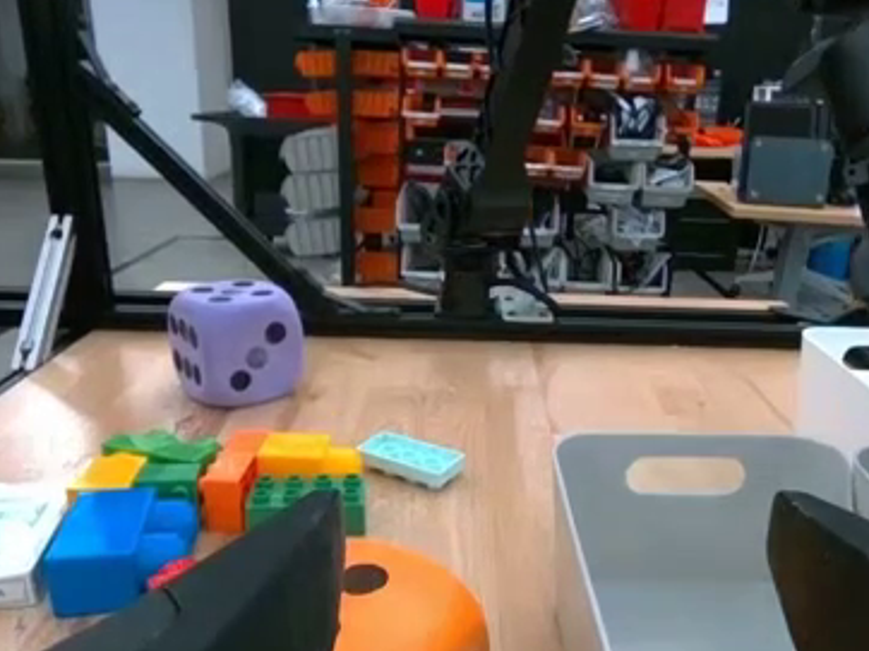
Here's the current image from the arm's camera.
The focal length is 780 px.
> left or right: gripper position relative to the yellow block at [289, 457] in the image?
right
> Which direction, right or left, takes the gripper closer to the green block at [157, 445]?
left
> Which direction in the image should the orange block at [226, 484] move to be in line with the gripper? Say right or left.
right
